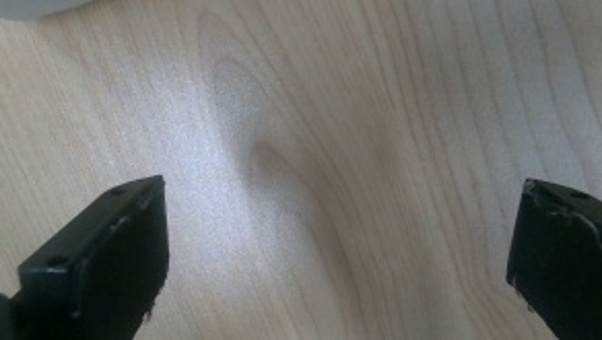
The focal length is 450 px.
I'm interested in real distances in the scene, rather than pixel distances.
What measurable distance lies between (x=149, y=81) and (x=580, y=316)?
0.13 metres

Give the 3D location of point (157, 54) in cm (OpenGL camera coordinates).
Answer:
(-4.5, 3.7, -14.2)

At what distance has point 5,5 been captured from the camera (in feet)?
0.39

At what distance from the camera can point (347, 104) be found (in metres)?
0.14

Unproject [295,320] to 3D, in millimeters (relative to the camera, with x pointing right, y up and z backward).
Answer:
(-2, -52, -152)

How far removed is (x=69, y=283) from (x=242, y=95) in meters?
0.09

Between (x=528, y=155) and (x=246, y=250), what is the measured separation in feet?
0.31

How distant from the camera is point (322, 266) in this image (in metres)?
0.15

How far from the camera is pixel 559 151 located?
5.50 inches

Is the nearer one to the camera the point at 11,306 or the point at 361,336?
the point at 11,306

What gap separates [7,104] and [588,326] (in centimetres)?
17.0

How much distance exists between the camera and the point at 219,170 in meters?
0.15

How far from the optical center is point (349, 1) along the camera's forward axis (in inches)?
5.39

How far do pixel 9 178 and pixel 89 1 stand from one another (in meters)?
0.07

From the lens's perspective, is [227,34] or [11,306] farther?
[227,34]

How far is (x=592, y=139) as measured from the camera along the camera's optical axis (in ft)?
0.46

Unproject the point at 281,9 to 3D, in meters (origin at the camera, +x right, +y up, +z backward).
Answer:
(-0.006, 0.049, -0.138)

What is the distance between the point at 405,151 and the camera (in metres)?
0.14

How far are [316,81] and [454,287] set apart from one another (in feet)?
0.27

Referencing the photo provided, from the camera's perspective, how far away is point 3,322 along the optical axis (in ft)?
0.19
